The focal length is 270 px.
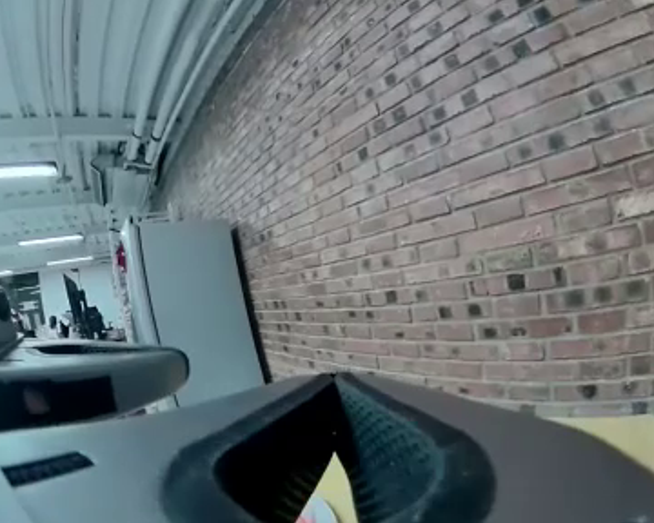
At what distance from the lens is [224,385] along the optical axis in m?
1.393

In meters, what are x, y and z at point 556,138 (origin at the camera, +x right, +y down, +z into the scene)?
(0.509, -0.262, 0.460)

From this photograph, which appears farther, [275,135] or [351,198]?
[275,135]

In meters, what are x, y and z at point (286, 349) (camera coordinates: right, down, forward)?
(-0.216, 0.469, 1.424)

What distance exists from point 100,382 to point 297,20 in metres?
1.431

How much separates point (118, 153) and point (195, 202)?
5.336 ft

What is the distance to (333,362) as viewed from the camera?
115.8 cm

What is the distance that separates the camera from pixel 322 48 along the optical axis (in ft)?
2.933

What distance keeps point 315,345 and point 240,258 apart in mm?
751

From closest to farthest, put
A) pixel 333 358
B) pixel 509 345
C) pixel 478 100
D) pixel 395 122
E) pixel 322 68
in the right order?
pixel 478 100, pixel 509 345, pixel 395 122, pixel 322 68, pixel 333 358

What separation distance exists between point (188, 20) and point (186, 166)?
52.93 inches

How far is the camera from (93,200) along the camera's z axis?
10.546 feet

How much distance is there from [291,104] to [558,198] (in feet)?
3.464

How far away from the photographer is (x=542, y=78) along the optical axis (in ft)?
1.455

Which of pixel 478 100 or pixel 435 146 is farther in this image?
pixel 435 146

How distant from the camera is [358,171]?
0.888 metres

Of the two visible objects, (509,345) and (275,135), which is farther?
(275,135)

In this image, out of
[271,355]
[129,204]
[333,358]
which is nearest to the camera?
[333,358]

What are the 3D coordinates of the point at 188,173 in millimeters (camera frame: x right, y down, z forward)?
(-1268, -783, 2260)

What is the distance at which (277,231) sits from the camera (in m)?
1.306

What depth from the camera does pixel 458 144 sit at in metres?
0.630

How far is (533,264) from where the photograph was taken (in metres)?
0.556

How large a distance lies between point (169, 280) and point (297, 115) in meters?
1.009
